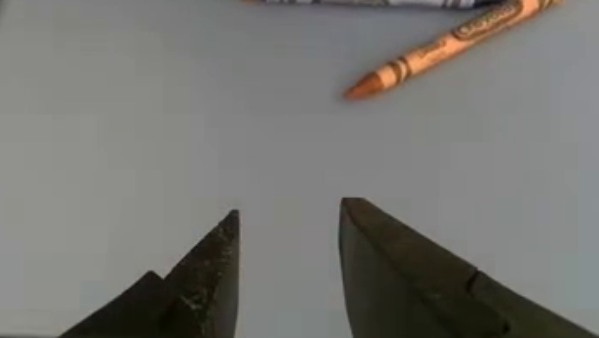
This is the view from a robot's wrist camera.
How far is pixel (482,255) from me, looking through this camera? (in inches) 7.8 inches
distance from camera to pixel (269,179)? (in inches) 7.8 inches
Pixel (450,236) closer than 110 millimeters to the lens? no
